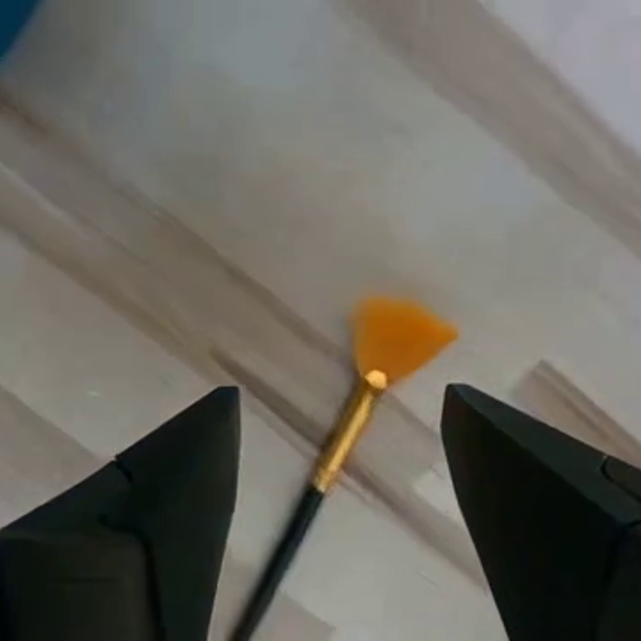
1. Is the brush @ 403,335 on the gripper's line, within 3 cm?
yes
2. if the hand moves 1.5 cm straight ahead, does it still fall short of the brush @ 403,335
yes
